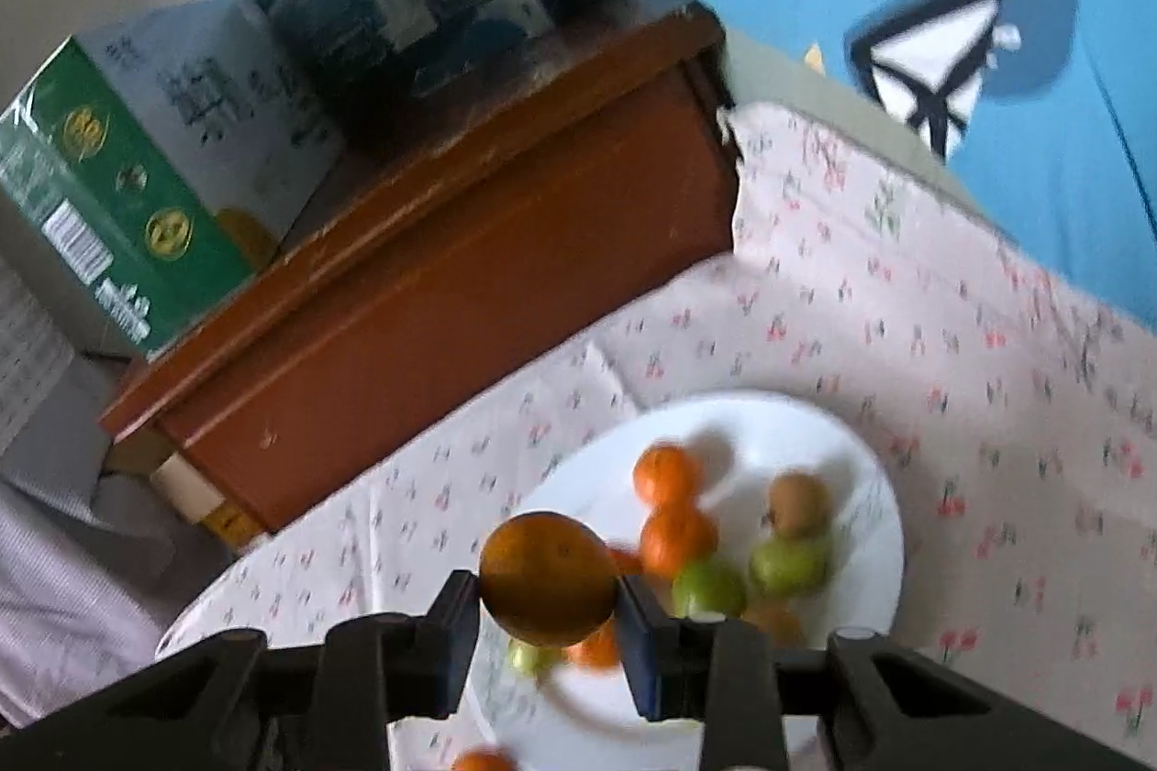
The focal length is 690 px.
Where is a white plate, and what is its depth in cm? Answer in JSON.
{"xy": [575, 723], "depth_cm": 26.2}
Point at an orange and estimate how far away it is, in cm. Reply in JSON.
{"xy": [677, 533], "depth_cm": 27.6}
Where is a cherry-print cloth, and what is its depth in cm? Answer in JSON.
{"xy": [1090, 488], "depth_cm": 20.0}
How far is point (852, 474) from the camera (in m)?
0.266
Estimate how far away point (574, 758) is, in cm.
24.7
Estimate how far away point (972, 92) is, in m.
0.170
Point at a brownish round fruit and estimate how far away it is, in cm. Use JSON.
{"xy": [799, 500], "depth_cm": 25.6}
